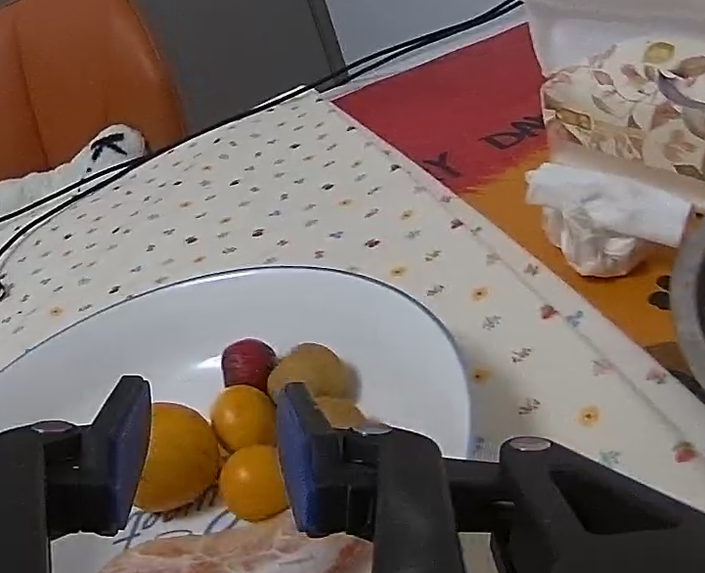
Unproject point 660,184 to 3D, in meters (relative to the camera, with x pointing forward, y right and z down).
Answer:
(0.303, 0.138, -0.042)

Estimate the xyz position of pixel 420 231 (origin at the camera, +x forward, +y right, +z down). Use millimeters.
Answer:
(363, 34, -27)

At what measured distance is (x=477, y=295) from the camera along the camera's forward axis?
12.00 inches

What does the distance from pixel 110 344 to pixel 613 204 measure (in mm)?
217

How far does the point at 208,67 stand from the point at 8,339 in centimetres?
149.8

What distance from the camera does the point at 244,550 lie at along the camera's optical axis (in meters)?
0.198

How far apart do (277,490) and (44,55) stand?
0.845 m

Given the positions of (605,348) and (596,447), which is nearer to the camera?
(596,447)

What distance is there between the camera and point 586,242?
0.942ft

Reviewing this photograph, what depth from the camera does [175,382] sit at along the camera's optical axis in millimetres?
295

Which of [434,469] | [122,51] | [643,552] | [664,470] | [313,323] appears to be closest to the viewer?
[643,552]

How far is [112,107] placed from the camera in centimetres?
86.4

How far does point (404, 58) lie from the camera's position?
0.612 metres

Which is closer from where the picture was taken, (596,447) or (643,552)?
(643,552)

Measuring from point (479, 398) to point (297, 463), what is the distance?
0.160 meters

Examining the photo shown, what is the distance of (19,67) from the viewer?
896 mm

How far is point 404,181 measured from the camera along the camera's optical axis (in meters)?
0.411

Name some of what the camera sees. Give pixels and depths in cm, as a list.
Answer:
- orange chair [24,83]: 90.3 cm
- glossy white plate [347,303]: 27.3 cm
